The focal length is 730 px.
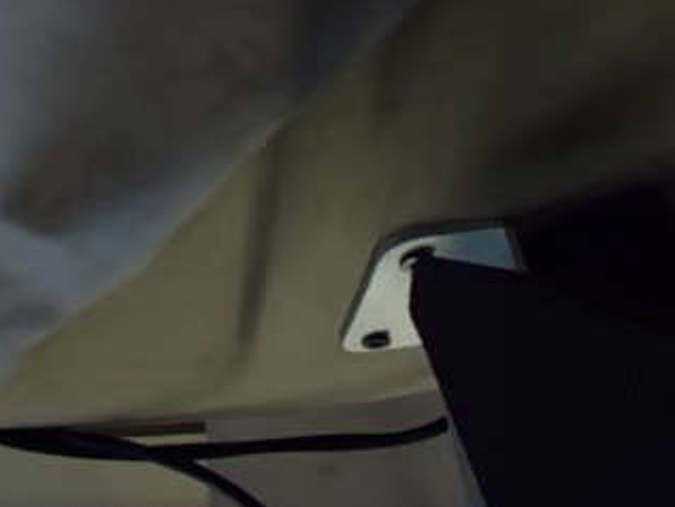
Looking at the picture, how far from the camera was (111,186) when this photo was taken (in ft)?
0.357

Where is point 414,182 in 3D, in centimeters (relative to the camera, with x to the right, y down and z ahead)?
(1.3, -1.2, 12.8)

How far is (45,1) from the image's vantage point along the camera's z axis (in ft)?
0.249

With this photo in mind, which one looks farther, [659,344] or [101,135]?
[101,135]

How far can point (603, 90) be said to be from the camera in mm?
117

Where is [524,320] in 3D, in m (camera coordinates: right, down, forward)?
(0.023, 0.009, 0.087)

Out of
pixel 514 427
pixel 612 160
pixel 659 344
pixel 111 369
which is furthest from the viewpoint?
pixel 111 369

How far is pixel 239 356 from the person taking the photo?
0.182 m

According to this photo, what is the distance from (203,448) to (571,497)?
17.6 cm

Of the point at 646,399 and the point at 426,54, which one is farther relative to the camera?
the point at 426,54

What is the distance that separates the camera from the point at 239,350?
179 mm

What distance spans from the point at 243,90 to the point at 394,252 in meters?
0.060

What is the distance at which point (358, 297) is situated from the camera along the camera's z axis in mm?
162

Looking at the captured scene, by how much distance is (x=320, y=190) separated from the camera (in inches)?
4.89

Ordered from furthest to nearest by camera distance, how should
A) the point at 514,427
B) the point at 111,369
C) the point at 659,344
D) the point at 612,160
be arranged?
the point at 111,369
the point at 612,160
the point at 514,427
the point at 659,344

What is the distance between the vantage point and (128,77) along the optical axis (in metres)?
0.090

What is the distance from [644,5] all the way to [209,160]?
7.1 cm

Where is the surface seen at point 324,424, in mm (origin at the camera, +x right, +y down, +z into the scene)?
(-3, 60, 252)

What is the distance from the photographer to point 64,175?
0.344 ft

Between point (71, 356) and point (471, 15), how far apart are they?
0.123m

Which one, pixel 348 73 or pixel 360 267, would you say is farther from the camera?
pixel 360 267

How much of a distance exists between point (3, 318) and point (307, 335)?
0.072m

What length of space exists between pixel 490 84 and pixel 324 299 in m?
0.069
